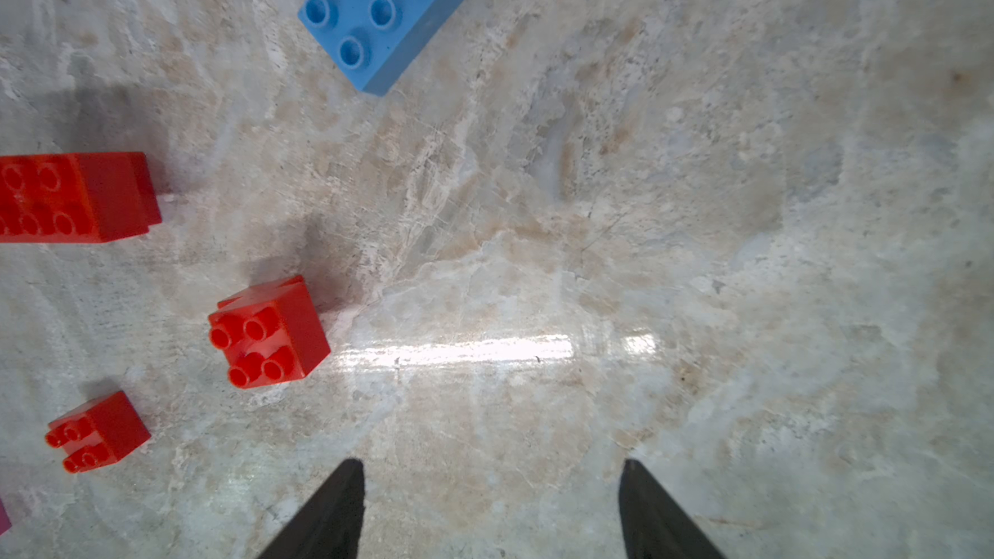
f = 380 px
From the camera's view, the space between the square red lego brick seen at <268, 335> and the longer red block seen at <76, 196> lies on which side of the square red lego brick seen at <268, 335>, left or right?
left
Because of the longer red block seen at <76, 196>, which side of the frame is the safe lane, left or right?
right
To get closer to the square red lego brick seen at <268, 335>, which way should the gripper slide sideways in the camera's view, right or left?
left
